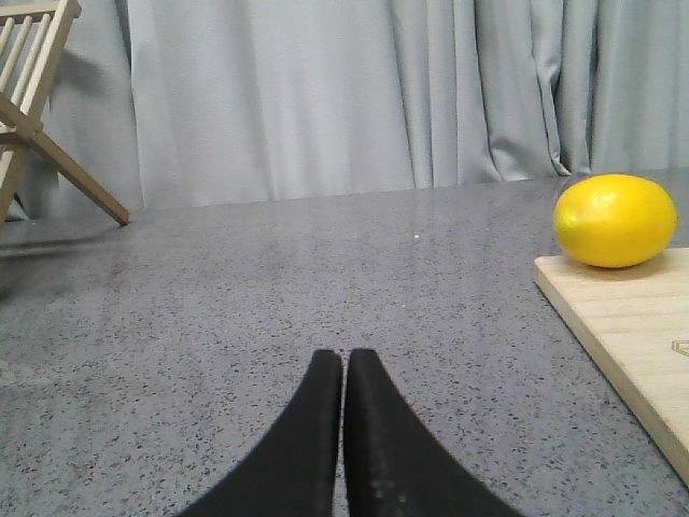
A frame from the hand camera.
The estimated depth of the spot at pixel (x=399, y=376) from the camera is 31 cm.
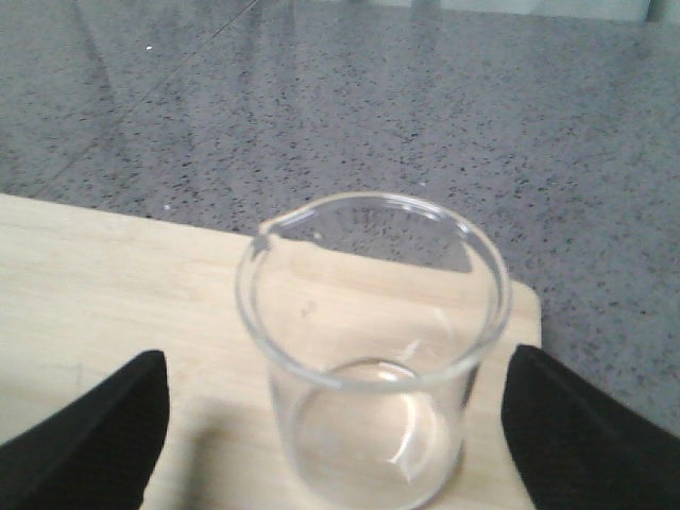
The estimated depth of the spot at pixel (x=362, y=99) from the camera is 31 cm.
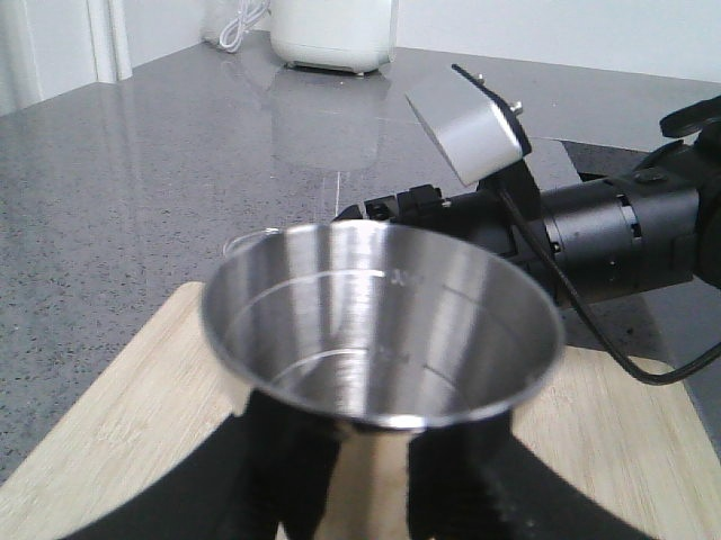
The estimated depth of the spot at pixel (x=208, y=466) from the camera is 8 cm.
